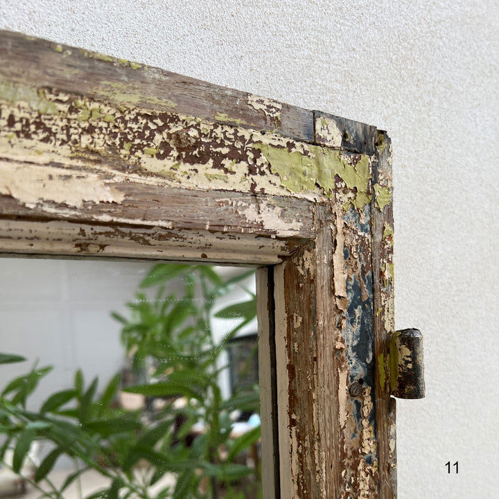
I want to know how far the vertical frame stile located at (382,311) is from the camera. Around 46.1 centimetres
